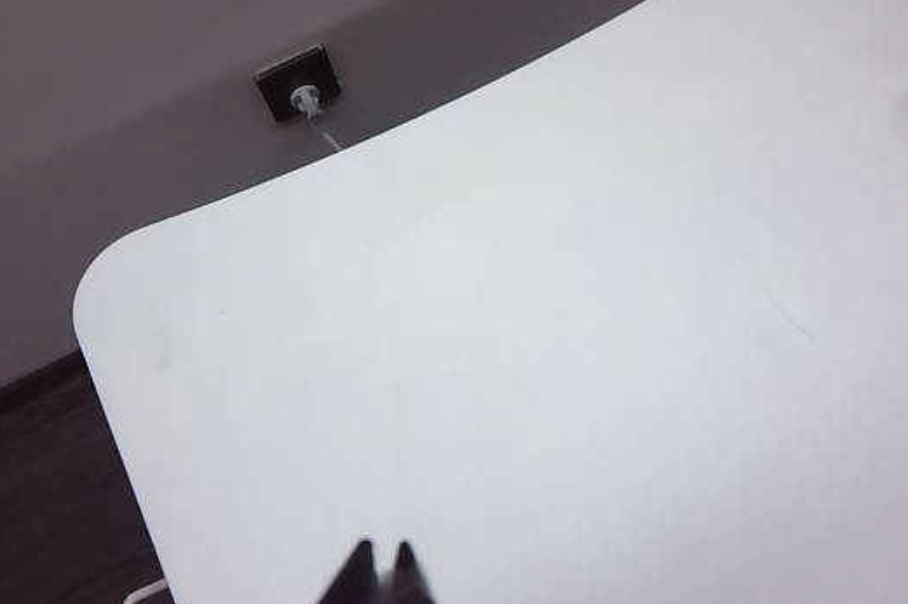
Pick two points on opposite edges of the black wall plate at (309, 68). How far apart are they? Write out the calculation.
Actual size ≈ 8.4 cm
Edges: (265, 101), (332, 70)
Apparent size = √((332 − 265)² + (101 − 70)²) = 74 px
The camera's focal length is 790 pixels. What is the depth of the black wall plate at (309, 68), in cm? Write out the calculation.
Depth = focal length × actual size / apparent size = 790 × 8.4 / 74 = 89.7 cm
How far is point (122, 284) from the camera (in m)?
0.463
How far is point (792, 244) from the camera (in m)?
0.435
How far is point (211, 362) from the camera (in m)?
0.436
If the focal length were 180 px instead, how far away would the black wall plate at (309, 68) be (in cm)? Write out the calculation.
Depth = focal length × actual size / apparent size = 180 × 8.4 / 74 = 20.4 cm
